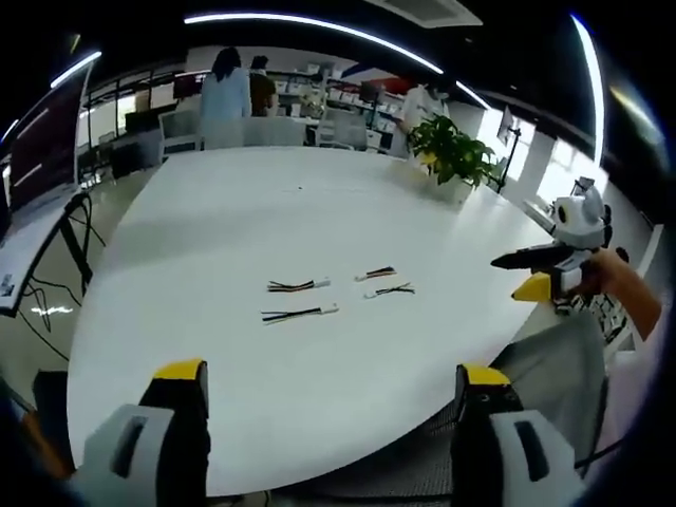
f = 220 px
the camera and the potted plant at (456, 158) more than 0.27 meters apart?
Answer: Yes.
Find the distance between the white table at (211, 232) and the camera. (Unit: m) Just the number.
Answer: 0.373
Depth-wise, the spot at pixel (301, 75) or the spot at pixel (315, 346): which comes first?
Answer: spot at pixel (315, 346)
